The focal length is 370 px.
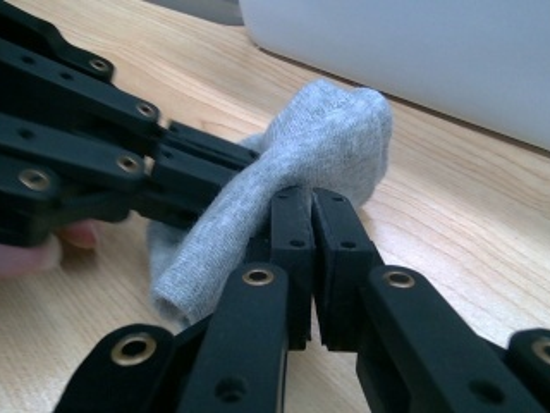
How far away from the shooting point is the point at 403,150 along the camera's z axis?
166mm

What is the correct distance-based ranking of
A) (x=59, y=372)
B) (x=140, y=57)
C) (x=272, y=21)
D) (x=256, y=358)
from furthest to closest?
(x=140, y=57), (x=272, y=21), (x=59, y=372), (x=256, y=358)

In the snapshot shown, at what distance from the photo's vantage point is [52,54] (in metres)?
0.101

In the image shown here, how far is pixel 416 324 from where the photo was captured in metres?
0.057

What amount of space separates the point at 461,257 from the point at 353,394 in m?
0.062

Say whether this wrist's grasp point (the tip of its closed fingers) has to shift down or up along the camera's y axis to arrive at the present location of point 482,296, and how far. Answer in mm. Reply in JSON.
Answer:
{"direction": "down", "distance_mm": 23}

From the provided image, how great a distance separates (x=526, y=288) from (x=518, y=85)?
0.076 metres

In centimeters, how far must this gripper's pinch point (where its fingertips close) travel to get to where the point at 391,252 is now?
4.2

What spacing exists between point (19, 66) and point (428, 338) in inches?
4.17

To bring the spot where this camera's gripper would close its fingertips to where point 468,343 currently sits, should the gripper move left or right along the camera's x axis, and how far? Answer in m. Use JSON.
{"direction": "right", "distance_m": 0.018}

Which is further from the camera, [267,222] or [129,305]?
[129,305]

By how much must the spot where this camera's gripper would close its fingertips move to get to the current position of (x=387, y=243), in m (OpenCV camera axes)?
(0.033, 0.007, 0.026)

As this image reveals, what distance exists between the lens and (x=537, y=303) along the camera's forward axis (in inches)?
4.71

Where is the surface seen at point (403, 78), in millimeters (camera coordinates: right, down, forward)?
(59, -59, 172)

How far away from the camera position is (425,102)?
6.85 inches

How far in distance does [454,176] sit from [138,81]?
180mm

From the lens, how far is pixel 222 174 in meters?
0.100

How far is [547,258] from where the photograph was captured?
0.129 metres

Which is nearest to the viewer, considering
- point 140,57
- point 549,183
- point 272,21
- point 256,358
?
point 256,358

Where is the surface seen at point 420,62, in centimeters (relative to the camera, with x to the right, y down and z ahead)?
(6.3, -6.2, 16.1)

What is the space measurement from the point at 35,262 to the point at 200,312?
0.165 feet

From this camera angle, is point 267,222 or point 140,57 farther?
point 140,57

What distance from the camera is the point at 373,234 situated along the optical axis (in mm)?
142

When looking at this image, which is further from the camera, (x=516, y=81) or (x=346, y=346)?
(x=516, y=81)

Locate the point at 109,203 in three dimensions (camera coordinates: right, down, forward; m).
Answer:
(-0.040, -0.001, 0.091)

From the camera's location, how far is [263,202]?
0.307 ft
